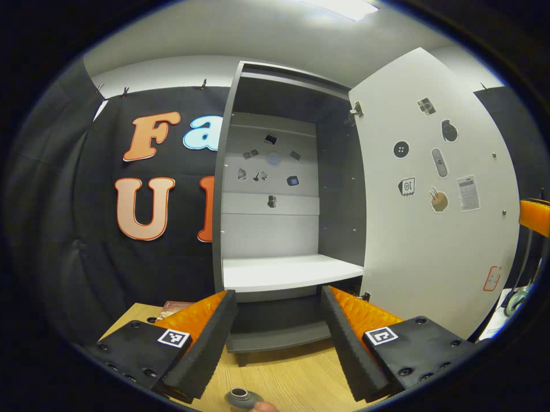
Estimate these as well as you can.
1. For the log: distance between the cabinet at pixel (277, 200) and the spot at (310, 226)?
~0.169 metres
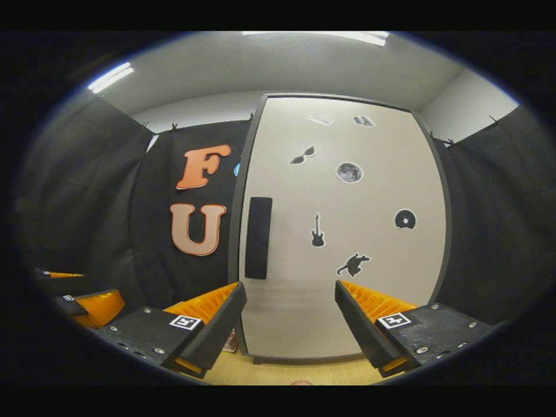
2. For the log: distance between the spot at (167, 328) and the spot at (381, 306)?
~0.132 metres
